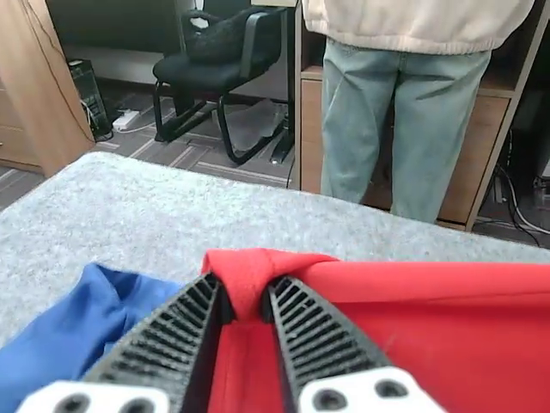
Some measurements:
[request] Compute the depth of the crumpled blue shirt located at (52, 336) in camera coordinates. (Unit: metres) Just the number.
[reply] 0.269
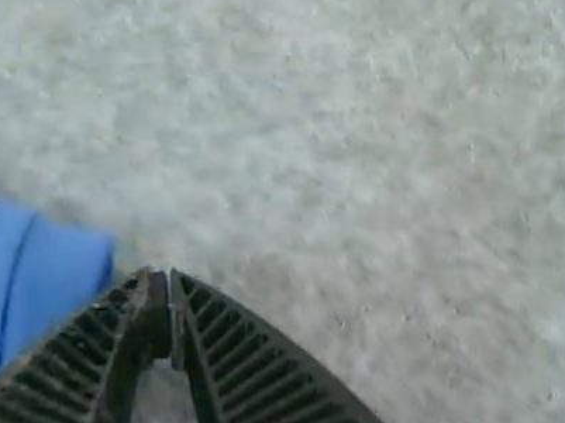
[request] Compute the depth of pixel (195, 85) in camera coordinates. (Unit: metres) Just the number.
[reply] 0.151
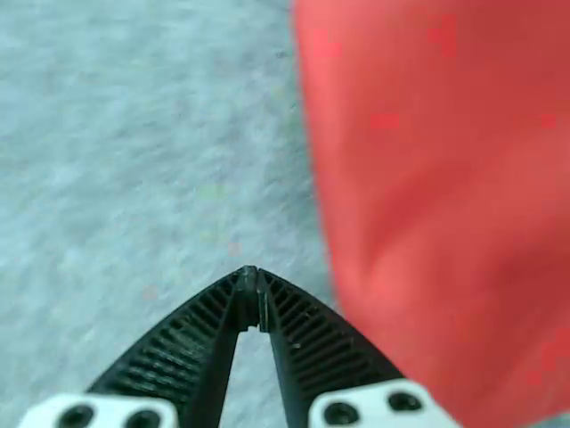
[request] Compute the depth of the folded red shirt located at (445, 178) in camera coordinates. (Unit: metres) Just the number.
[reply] 0.141
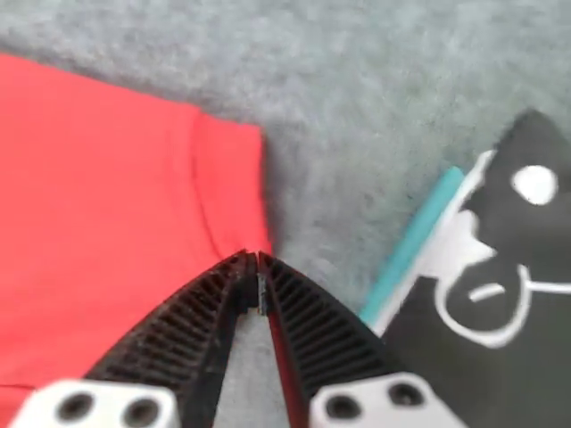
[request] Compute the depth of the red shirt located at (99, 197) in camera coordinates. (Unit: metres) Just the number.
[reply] 0.139
